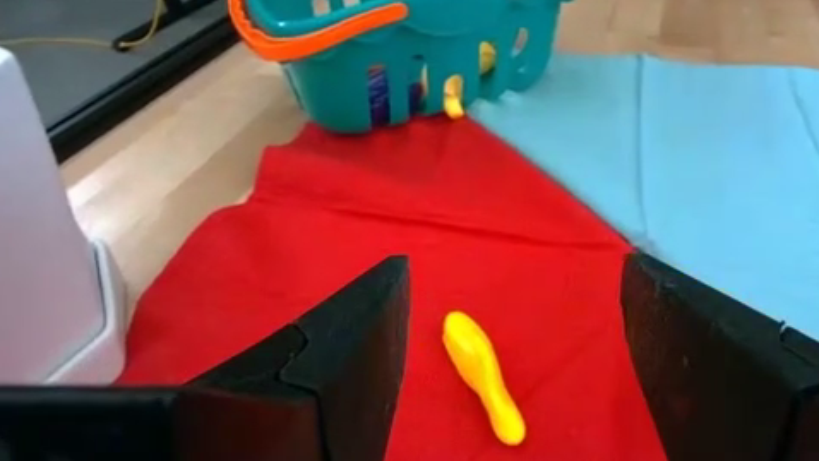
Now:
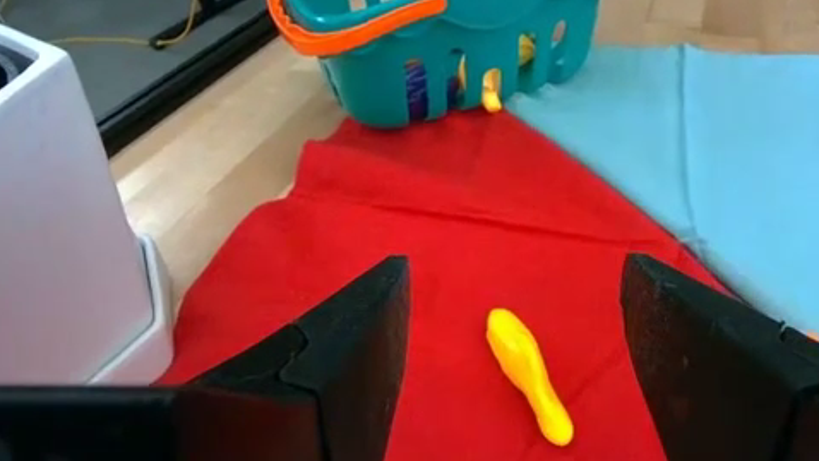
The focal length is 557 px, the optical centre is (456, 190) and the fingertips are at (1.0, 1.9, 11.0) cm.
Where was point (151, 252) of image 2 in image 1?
[104, 258]
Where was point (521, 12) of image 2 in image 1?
[483, 20]
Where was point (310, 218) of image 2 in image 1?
[269, 223]
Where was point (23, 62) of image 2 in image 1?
out of view
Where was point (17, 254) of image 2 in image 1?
out of view
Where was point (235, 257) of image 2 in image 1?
[191, 263]
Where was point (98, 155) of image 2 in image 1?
[46, 159]
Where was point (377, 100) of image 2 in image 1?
[340, 105]
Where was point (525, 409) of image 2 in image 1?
[479, 409]
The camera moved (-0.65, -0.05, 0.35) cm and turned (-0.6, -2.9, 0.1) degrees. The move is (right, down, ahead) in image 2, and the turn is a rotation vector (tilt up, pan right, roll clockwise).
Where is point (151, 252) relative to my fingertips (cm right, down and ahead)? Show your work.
Match in image 1: (104, 258)
Lens distortion: small
Corrected for the turn = (104, 258) rotated by (0.6, 2.9, -0.1) degrees = (143, 251)
Disparity in x = 143 − 151 = -8 px, too small to triangulate
Estimated depth ≈ 26.6 cm
Right of the camera = (x − centre x) × depth ÷ focal length = (151 − 456) × 26.6 ÷ 557 = -14.6 cm
Down from the camera = (y − centre y) × depth ÷ focal length = (252 − 190) × 26.6 ÷ 557 = 3.0 cm
Offset = (right, down, depth) − fingertips = (-14.6, 3.0, 26.6) − (1.0, 1.9, 11.0) = (-15.6, 1.1, 15.6) cm
If I closed now, would that point be between the fingertips? no
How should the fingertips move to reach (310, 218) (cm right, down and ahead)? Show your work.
Match in image 1: (269, 223)
Lens distortion: small
Corrected for the turn = (269, 223) rotated by (0.6, 2.9, -0.1) degrees = (300, 217)
Disparity in x = 300 − 310 = -10 px
Pixels from centre = 300 − 456 = -156 px
Depth = (focal length × move right − pixels from centre × move ahead) ÷ disparity = (557 × (-0.65) − (-156) × 0.35) ÷ (-10) = (-362.05 − (-54.6)) ÷ (-10) = -307.45 ÷ (-10) = 30.7 cm
Right of the camera = (x − centre x) × depth ÷ focal length = (310 − 456) × 30.7 ÷ 557 = -8.0 cm
Down from the camera = (y − centre y) × depth ÷ focal length = (218 − 190) × 30.7 ÷ 557 = 1.5 cm
Offset = (right, down, depth) − fingertips = (-8.0, 1.5, 30.7) − (1.0, 1.9, 11.0) = (-9.0, -0.4, 19.7) cm
If I closed now, would that point be between the fingertips? no
